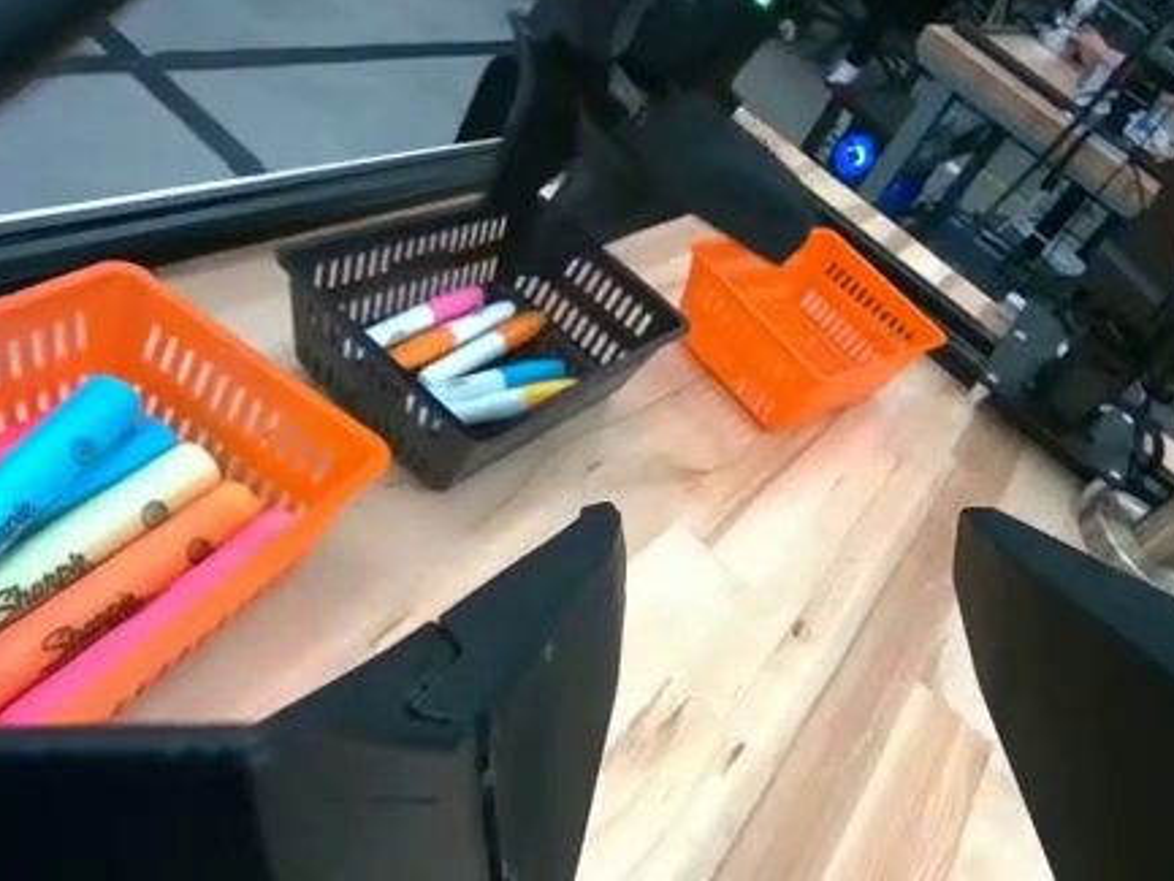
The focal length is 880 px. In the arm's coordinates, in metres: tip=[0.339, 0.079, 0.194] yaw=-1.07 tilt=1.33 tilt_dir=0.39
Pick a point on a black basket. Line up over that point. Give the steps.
Black basket: at (372, 272)
Going straight down, the gripper lands: below the image
Gap right in the image ≈ -0.104 m
Gap up in the image ≈ 0.258 m
Image right, in the arm's axes = (cos(yaw), sin(yaw)) = (cos(-1.07), sin(-1.07)) = (0.480, -0.877)
Image up, in the arm's axes = (-sin(yaw), cos(yaw)) = (0.877, 0.480)
Move = gap right × image right + gap up × image up = -0.104 × (0.480, -0.877) + 0.258 × (0.877, 0.480) = (0.176, 0.215) m
New position = tip + move = (0.339, 0.079) + (0.176, 0.215) = (0.515, 0.294) m
Length of the move = √(0.176² + 0.215²) = 0.278 m
Lined up before the move (within 0.02 m)? 0.278 ≥ 0.02, so no
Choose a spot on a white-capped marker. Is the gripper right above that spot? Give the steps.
White-capped marker: at (516, 375)
Going straight down, the gripper lands: below the image
Gap right in the image ≈ -0.032 m
Gap up in the image ≈ 0.258 m
Image right, in the arm's axes = (cos(yaw), sin(yaw)) = (cos(-1.07), sin(-1.07)) = (0.480, -0.877)
Image up, in the arm's axes = (-sin(yaw), cos(yaw)) = (0.877, 0.480)
Move = gap right × image right + gap up × image up = -0.032 × (0.480, -0.877) + 0.258 × (0.877, 0.480) = (0.211, 0.152) m
New position = tip + move = (0.339, 0.079) + (0.211, 0.152) = (0.550, 0.231) m
Length of the move = √(0.211² + 0.152²) = 0.260 m
Lined up (within 0.02 m)? 0.260 ≥ 0.02, so no
